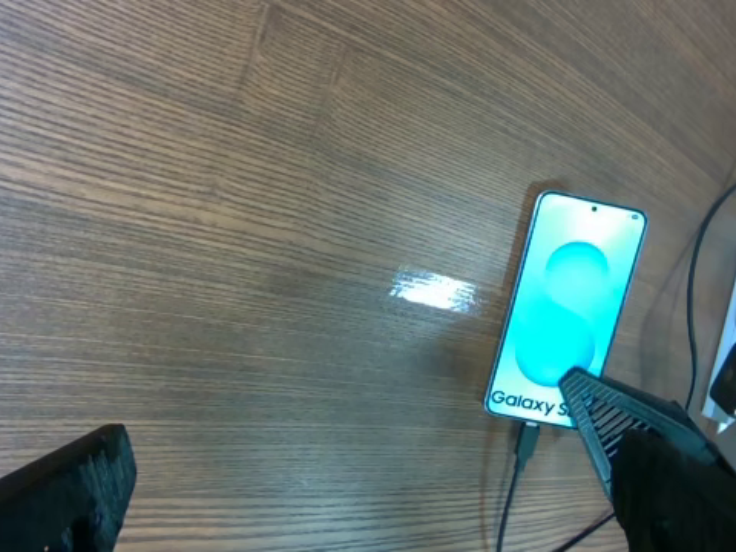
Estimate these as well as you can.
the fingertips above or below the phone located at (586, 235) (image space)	below
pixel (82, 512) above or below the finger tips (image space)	below
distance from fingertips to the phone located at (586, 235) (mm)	257
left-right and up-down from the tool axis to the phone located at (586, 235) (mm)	128 right; 40 down
